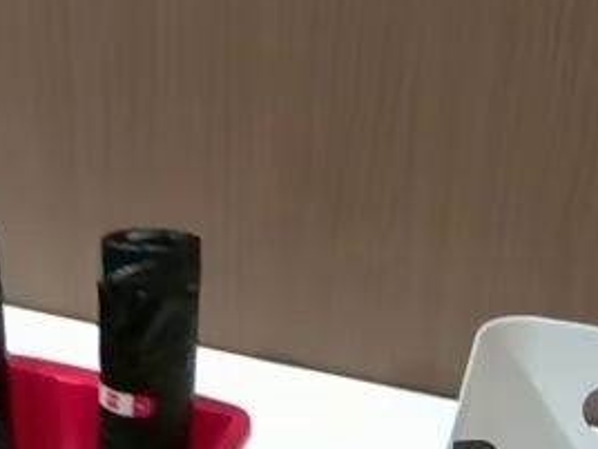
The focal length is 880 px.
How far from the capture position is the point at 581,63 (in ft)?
1.600

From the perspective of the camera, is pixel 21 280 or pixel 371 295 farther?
pixel 21 280

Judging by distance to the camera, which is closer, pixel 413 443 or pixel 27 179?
pixel 413 443

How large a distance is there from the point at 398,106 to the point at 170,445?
0.789 feet

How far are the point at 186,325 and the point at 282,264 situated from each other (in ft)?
0.646

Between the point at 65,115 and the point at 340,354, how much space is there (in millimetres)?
248

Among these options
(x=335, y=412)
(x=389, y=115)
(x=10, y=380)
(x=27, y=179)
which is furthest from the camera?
(x=27, y=179)

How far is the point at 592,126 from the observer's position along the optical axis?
499mm

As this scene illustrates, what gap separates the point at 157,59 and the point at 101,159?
0.281 feet

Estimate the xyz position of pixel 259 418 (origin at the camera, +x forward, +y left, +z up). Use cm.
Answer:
(55.7, 2.5, -12.2)

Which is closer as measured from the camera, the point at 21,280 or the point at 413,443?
the point at 413,443

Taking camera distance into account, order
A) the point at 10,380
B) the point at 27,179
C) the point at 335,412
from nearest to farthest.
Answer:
the point at 10,380 < the point at 335,412 < the point at 27,179

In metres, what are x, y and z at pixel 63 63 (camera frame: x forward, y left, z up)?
(0.579, 0.158, 0.108)

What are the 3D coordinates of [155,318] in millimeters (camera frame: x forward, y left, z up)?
(385, 64, -41)

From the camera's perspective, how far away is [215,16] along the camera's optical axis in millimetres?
537

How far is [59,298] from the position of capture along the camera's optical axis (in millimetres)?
652

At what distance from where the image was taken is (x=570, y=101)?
49.8 centimetres

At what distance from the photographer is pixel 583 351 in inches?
17.54

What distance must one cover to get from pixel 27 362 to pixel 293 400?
0.605 ft

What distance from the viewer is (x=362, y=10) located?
0.510m

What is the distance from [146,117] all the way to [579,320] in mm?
302

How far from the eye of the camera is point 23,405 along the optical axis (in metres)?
0.464

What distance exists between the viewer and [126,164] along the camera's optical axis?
0.593 meters
